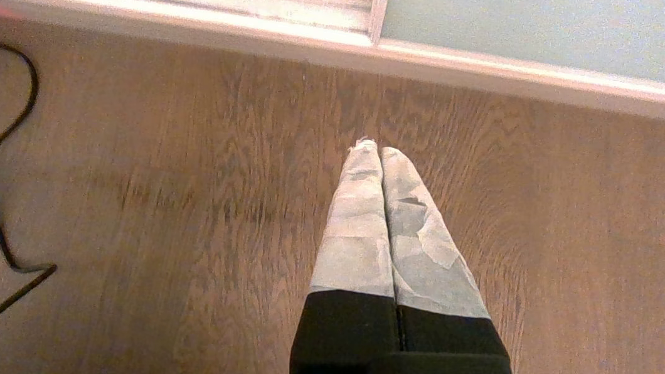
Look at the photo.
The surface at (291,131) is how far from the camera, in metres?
0.691 m
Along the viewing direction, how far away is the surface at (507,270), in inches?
25.9 in
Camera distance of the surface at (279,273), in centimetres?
64.8 cm
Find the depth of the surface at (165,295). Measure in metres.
0.637 m
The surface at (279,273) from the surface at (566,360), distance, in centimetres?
47.8 cm
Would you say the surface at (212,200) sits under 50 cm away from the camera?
no
